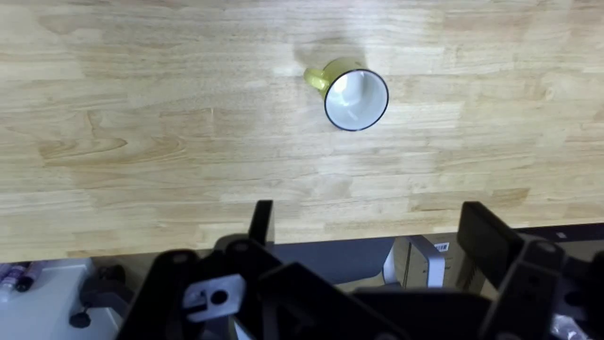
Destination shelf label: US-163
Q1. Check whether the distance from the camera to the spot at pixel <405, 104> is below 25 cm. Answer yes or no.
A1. no

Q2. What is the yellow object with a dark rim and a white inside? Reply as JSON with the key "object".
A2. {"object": "mug"}

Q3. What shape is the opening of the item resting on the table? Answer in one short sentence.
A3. The opening is round.

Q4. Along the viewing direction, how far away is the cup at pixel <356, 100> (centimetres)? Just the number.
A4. 58.6

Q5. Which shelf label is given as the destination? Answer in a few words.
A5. US-163

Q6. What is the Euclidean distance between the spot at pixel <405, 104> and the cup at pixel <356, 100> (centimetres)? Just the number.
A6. 9.4

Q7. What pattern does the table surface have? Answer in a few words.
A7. Light wood grain in strips

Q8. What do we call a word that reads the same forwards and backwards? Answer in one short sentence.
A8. It is called a palindrome.

